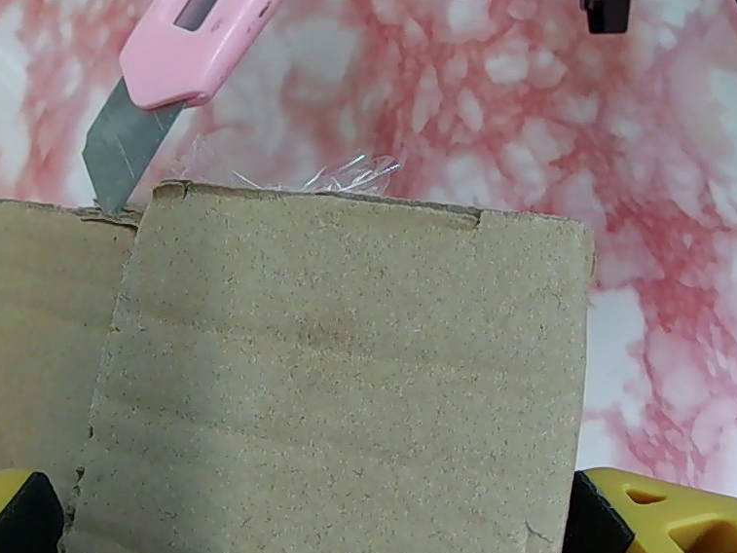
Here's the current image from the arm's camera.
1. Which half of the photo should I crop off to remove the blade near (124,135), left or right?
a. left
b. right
a.
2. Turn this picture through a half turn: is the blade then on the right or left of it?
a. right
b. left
a.
